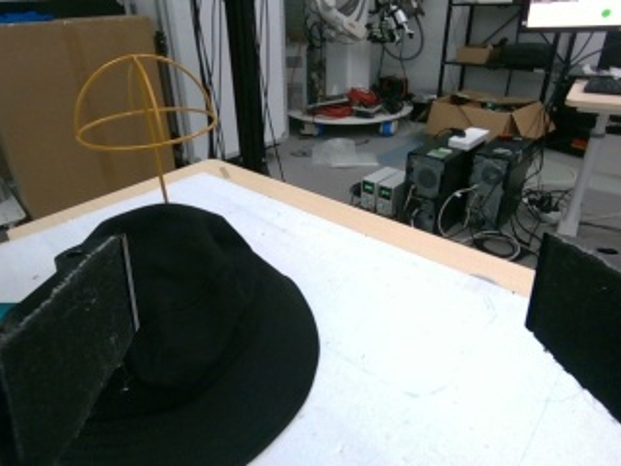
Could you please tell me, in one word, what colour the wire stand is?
Gold
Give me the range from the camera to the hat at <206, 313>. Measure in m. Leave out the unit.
0.335
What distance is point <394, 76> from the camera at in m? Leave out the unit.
3.557
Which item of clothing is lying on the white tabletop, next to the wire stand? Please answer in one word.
Hat
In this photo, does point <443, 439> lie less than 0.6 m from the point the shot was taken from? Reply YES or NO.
YES
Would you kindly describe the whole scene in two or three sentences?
A brimmed hat lies on a white table with a wooden edge, in front of a wire stand with a domed top, and the gripper's two dark fingers show at the sides of the view. Behind the table is a cluttered workspace with computer towers, tangled cables, cardboard boxes and shelving. Robotic equipment stands on a round white base further back, and part of a desk with a monitor is visible on the right.
